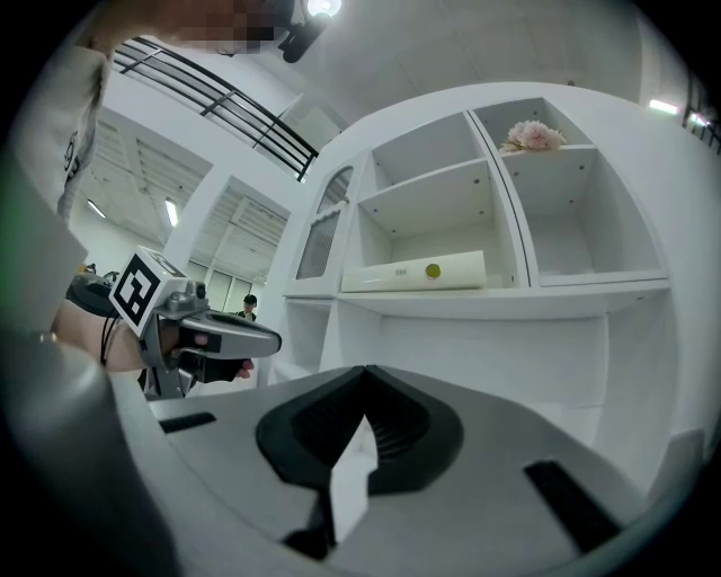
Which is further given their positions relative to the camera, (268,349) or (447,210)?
(447,210)

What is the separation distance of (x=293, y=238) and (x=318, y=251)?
92.3 cm

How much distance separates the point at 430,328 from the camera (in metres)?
0.479

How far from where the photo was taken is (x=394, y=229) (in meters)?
0.608

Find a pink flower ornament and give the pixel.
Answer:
(533,134)

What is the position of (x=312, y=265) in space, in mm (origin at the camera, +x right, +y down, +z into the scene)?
(-167, -65, 549)

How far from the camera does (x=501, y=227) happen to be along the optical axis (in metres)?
0.305

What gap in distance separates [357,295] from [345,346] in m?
0.151

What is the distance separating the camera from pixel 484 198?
378 millimetres

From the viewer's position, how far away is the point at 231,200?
1.883m

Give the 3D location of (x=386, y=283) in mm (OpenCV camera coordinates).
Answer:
(49, -3, 346)

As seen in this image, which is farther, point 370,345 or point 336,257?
point 370,345

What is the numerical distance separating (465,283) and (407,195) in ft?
1.050

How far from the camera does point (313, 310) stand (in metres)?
0.669

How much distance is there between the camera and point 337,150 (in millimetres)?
1629

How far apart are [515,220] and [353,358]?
1.613 ft

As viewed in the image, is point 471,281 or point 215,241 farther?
point 215,241

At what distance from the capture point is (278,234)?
260.3 centimetres
